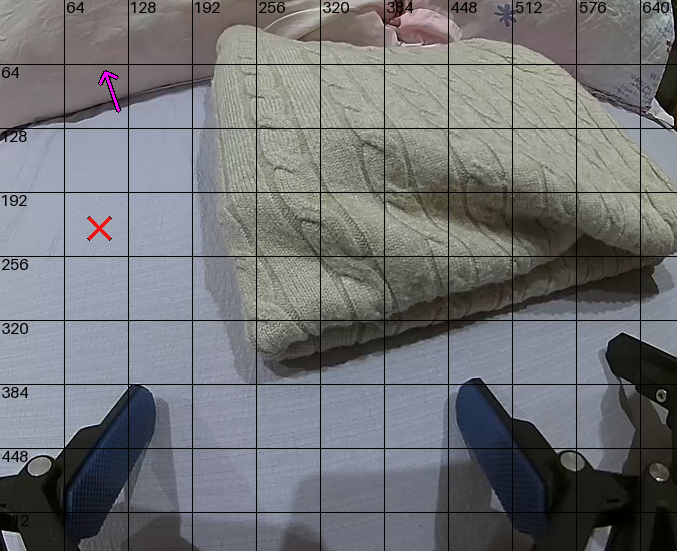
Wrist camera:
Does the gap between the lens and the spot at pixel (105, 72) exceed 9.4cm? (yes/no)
yes
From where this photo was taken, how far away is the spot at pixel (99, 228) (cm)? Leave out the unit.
15.5
